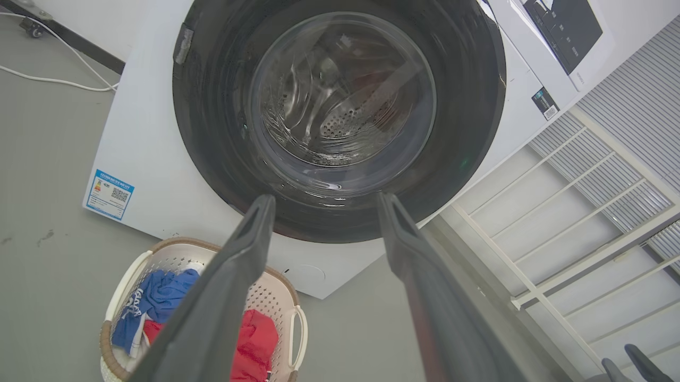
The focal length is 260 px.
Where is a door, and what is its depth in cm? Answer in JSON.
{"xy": [212, 132], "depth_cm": 40.2}
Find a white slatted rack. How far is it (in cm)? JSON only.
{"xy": [601, 252], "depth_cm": 145.6}
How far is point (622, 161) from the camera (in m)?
1.44
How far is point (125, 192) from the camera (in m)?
0.49
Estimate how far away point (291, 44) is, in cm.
38.1
